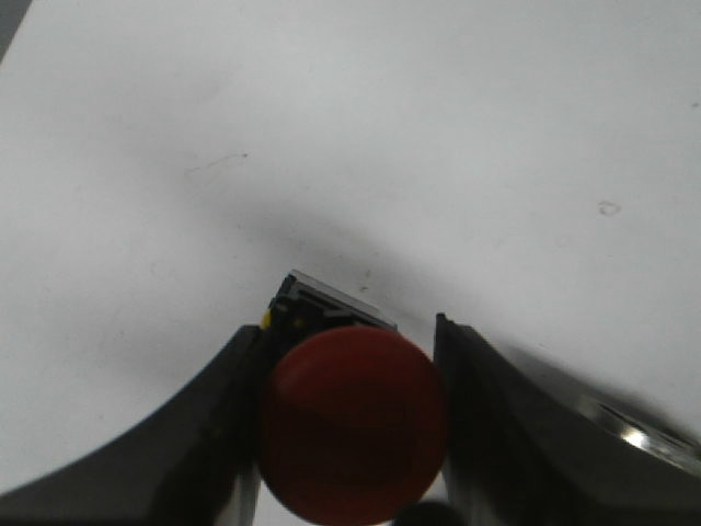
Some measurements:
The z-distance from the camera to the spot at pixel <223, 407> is 84 mm.
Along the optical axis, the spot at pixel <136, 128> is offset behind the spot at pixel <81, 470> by 130 mm.
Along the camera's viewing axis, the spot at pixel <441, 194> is 212 mm out.
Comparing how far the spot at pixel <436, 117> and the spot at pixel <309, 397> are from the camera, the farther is the spot at pixel <436, 117>.
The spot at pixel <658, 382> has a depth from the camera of 230 mm.
